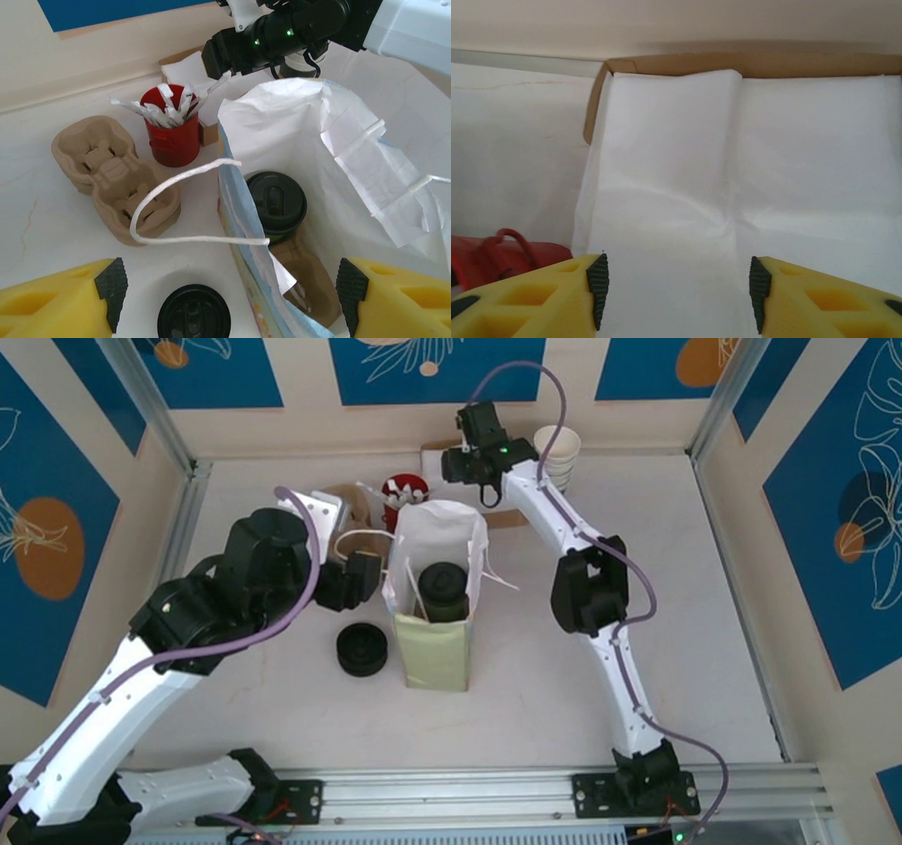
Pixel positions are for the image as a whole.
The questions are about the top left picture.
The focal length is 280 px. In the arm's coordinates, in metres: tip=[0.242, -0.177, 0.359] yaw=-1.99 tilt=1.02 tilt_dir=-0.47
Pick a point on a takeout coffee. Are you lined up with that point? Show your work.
Takeout coffee: pixel (275, 201)
Where the gripper would land if lowered straight down: (212, 326)
Offset right in the picture: about 0.075 m
Offset up in the picture: about 0.133 m
Picture right, in the arm's axes = (cos(yaw), sin(yaw)) = (cos(-1.99), sin(-1.99)) = (-0.407, -0.913)
Picture up, in the arm's axes = (-sin(yaw), cos(yaw)) = (0.913, -0.407)
Move = offset right * picture right + offset up * picture up = 0.075 * (-0.407, -0.913) + 0.133 * (0.913, -0.407) = (0.091, -0.123) m
Target = tip + move = (0.242, -0.177) + (0.091, -0.123) = (0.333, -0.300) m
Distance to move = sqrt(0.091^2 + (-0.123)^2) = 0.153 m
Lined up (within 0.02 m)? 0.153 >= 0.02, so no
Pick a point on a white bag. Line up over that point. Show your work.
White bag: pixel (352, 163)
Where the gripper would land if lowered straight down: (212, 326)
Offset right in the picture: about 0.128 m
Offset up in the picture: about 0.127 m
Picture right, in the arm's axes = (cos(yaw), sin(yaw)) = (cos(-1.99), sin(-1.99)) = (-0.407, -0.913)
Picture up, in the arm's axes = (-sin(yaw), cos(yaw)) = (0.913, -0.407)
Move = offset right * picture right + offset up * picture up = 0.128 * (-0.407, -0.913) + 0.127 * (0.913, -0.407) = (0.064, -0.169) m
Target = tip + move = (0.242, -0.177) + (0.064, -0.169) = (0.306, -0.346) m
Distance to move = sqrt(0.064^2 + (-0.169)^2) = 0.181 m
Already lined up (within 0.02 m)? 0.181 >= 0.02, so no
